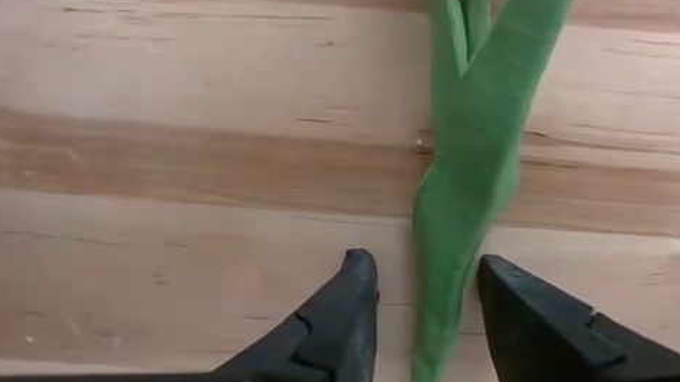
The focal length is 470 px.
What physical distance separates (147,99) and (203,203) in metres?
0.024

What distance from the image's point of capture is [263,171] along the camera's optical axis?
0.338 feet

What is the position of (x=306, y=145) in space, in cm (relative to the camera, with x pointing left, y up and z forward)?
(0.7, 1.0, 10.1)

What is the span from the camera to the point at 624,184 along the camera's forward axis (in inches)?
3.77

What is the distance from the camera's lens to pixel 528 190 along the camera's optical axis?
9.9 cm

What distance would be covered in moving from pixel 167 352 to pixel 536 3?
11.4cm

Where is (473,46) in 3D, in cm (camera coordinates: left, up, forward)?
(-2.7, 2.9, 9.0)

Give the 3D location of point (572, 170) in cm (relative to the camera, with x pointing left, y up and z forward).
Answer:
(-5.1, 0.5, 9.6)

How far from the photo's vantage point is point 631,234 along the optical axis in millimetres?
98

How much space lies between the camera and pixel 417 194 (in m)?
0.100

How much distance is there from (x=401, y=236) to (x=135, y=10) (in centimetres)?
7.2

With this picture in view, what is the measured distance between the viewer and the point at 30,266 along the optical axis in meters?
0.114

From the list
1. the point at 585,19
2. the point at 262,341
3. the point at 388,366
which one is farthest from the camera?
the point at 388,366

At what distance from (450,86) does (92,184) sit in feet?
0.262

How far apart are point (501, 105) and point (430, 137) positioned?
0.052 feet

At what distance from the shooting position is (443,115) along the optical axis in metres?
0.094

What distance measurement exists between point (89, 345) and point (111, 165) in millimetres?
46

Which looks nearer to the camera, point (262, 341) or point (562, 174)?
point (262, 341)

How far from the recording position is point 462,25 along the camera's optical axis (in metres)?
0.088

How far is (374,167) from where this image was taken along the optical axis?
100 millimetres

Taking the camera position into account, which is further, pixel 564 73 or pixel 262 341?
pixel 564 73

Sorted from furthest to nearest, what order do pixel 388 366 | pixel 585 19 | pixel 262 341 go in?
pixel 388 366
pixel 585 19
pixel 262 341

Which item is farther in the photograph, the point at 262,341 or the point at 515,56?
the point at 515,56
